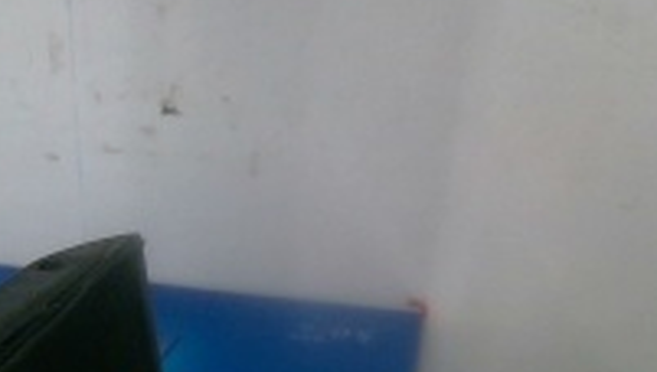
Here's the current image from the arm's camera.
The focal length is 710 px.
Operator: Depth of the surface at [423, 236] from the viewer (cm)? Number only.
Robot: 30.4
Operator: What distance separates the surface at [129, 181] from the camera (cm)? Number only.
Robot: 32.1
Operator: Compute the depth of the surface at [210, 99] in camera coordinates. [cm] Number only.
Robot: 30.6
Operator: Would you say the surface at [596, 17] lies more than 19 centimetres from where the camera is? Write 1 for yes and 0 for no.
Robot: 1
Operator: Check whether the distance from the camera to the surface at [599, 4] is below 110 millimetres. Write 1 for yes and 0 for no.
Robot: 0
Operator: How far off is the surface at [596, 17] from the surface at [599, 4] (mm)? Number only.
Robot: 5
